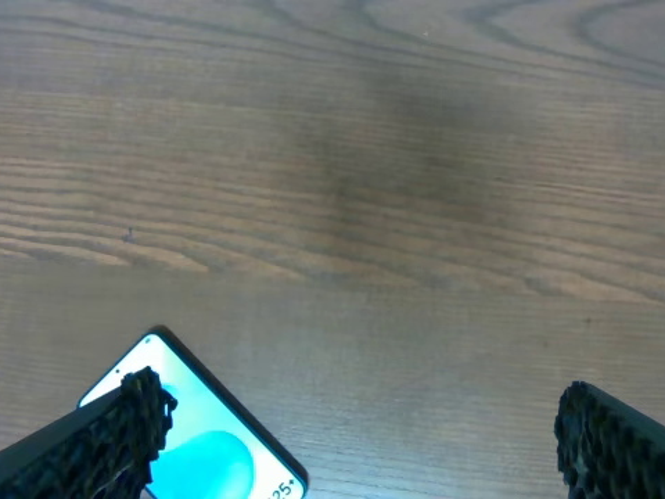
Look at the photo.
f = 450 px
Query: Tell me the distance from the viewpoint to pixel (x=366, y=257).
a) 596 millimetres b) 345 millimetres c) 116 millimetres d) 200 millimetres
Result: b) 345 millimetres
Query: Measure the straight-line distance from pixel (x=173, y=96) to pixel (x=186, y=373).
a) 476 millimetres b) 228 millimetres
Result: b) 228 millimetres
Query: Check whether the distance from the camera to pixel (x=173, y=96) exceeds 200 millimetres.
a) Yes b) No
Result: a) Yes
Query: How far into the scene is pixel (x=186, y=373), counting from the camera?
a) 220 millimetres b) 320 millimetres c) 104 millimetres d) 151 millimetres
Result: b) 320 millimetres
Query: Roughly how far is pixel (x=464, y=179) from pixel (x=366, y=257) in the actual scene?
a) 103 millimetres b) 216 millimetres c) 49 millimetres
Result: a) 103 millimetres
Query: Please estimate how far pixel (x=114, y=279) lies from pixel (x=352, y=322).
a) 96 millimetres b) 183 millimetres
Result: b) 183 millimetres
